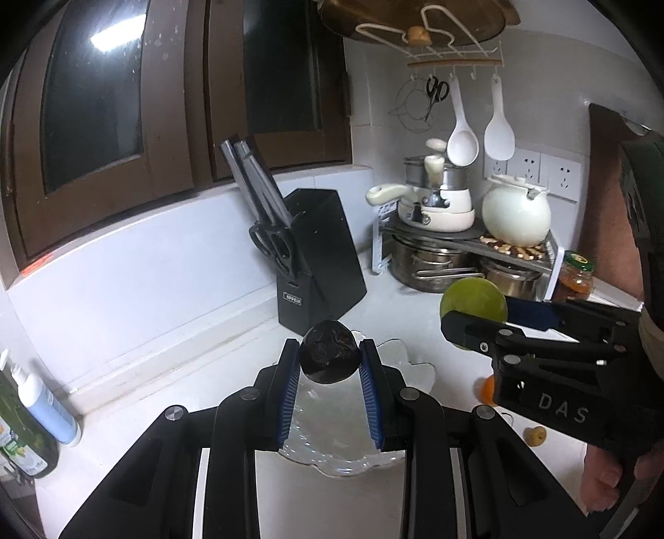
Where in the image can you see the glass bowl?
(409,365)

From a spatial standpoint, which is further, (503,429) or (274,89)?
(274,89)

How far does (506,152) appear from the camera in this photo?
1.206 ft

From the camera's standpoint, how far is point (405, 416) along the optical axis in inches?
2.71

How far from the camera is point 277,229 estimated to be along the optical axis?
0.327 meters

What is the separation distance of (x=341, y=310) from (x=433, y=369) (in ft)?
0.762

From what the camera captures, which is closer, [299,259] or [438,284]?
[299,259]

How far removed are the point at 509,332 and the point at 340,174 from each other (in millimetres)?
489

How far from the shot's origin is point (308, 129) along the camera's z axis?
1.623 ft

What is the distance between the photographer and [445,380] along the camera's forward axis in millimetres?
322

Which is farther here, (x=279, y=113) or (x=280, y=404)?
(x=279, y=113)

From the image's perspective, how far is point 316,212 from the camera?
0.349 metres

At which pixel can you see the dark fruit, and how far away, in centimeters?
[329, 353], 11.0 centimeters

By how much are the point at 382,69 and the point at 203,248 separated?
23.05 inches

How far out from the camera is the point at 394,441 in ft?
0.202

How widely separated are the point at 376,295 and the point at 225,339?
1.033ft

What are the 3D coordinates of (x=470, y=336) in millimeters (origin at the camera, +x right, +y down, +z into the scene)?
(74, 29, 117)

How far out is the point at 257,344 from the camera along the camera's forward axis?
0.424 meters

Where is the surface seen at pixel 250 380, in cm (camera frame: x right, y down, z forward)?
(-11.8, 14.9, 35.2)
